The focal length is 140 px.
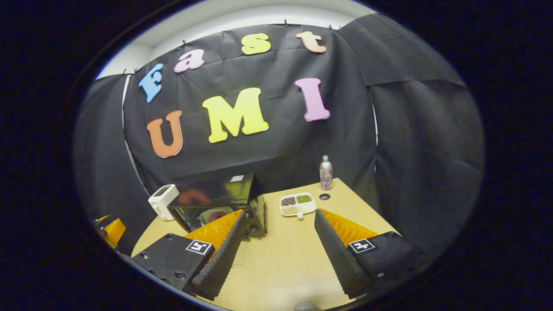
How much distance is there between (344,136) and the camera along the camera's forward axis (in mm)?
767

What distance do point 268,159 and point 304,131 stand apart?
0.900ft

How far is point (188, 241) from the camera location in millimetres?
65

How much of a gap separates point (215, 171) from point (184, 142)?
10.96 inches

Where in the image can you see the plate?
(214, 214)

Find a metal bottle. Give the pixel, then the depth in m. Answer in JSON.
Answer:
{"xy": [325, 172], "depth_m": 0.624}

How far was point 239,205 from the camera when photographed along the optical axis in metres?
0.373

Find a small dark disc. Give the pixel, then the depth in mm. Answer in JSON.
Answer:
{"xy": [324, 196], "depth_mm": 602}

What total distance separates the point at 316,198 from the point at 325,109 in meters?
0.552

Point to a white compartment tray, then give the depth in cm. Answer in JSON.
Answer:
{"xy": [297, 204], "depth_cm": 57.6}

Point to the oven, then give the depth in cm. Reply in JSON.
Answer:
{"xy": [224, 194], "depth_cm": 42.7}

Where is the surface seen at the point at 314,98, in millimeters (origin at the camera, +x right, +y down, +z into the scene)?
(210, -389, 694)

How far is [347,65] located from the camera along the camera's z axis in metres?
0.636

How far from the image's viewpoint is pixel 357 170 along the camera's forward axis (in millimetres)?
835

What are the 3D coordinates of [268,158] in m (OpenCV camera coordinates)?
(-0.047, -0.002, 0.776)

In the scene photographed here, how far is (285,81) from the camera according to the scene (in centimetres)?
67.8

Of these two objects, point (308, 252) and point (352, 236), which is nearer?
point (352, 236)

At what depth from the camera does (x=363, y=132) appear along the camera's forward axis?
762 mm

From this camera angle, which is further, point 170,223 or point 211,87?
point 211,87

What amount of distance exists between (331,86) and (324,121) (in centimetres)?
26.4

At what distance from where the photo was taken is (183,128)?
25.94 inches

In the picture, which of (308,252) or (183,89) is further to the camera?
(183,89)
